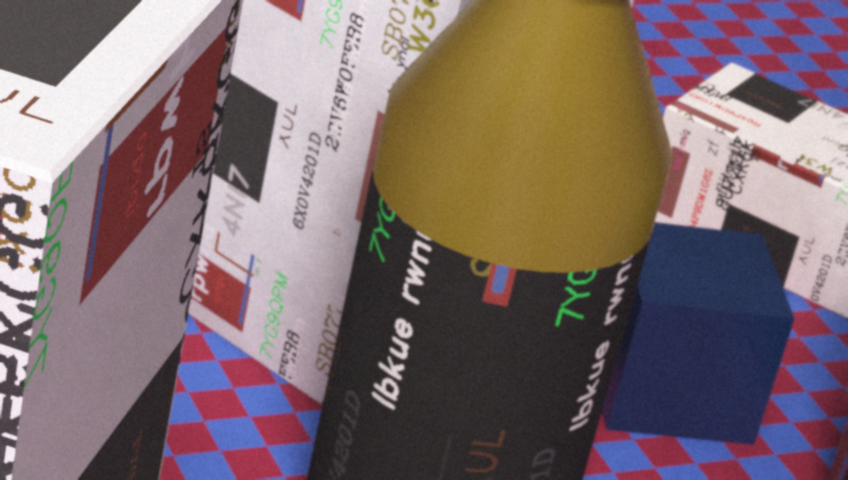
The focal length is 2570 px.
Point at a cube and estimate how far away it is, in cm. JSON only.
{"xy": [700, 338], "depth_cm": 64.8}
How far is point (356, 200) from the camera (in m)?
0.62
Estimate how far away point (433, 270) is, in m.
0.53
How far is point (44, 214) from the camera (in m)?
0.29
